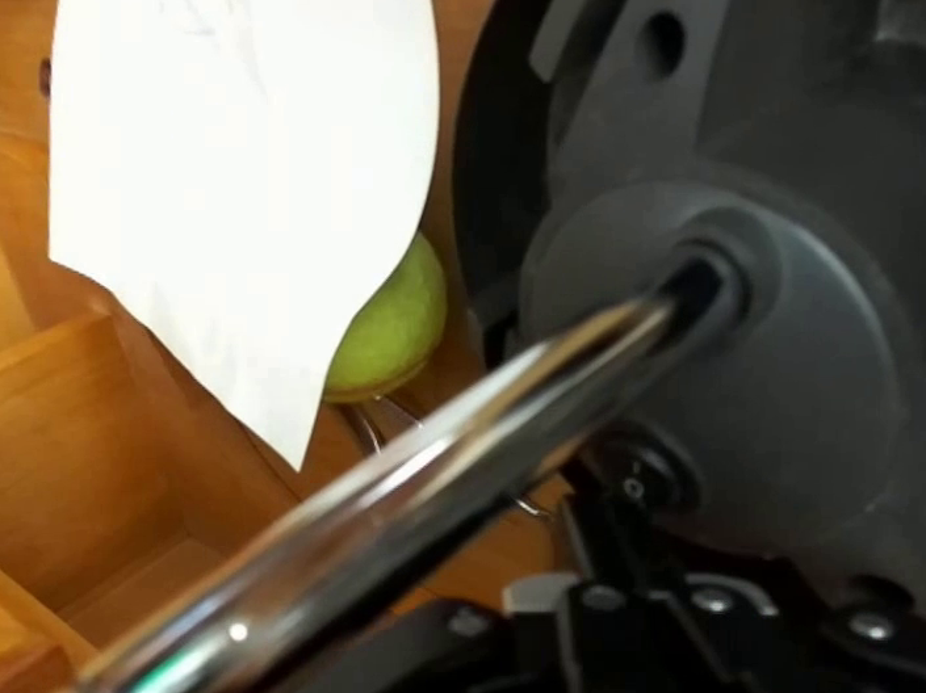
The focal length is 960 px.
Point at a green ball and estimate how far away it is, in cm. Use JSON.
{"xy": [394, 326], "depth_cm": 28.6}
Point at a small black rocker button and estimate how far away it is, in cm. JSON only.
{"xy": [645, 479], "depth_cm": 16.7}
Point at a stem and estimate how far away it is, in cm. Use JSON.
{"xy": [388, 504], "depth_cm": 10.1}
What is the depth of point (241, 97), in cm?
30.4
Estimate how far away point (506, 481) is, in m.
0.11
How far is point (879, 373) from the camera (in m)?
0.13
